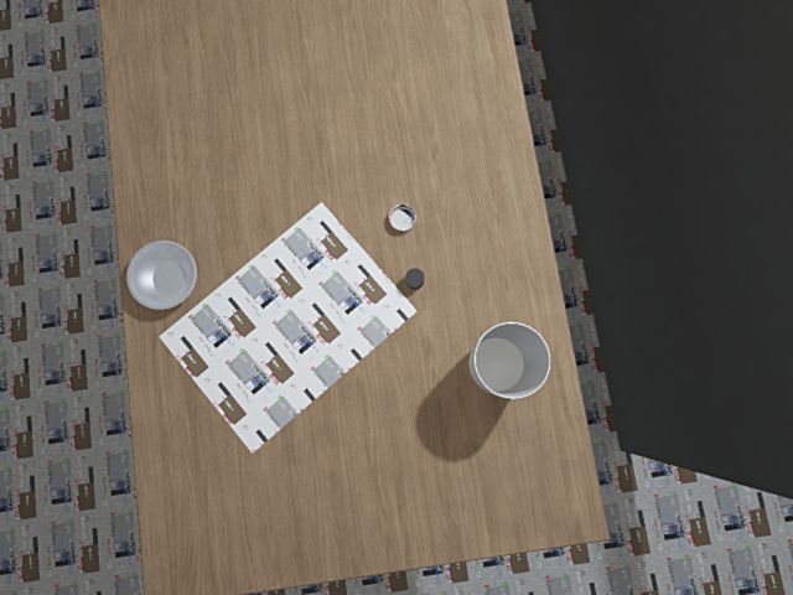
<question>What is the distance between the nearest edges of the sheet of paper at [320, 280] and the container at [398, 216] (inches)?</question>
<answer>About 2.1 inches.</answer>
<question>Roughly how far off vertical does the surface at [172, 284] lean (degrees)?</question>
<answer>About 89°.</answer>
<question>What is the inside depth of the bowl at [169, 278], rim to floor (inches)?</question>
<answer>About 1.0 inches.</answer>
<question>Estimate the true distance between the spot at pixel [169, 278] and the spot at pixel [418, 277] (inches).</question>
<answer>About 13.9 inches.</answer>
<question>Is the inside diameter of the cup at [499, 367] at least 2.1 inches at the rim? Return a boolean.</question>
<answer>True</answer>
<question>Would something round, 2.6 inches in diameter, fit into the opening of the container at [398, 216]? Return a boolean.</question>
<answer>False</answer>
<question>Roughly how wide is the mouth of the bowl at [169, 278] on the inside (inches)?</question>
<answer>About 3.5 inches.</answer>
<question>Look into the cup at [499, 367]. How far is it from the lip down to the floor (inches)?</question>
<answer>About 4.9 inches.</answer>
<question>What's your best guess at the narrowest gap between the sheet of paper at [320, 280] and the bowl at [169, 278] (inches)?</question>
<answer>About 0.8 inches.</answer>
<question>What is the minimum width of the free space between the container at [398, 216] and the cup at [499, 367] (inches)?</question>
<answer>About 7.3 inches.</answer>
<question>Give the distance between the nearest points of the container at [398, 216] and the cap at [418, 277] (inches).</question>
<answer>About 2.3 inches.</answer>
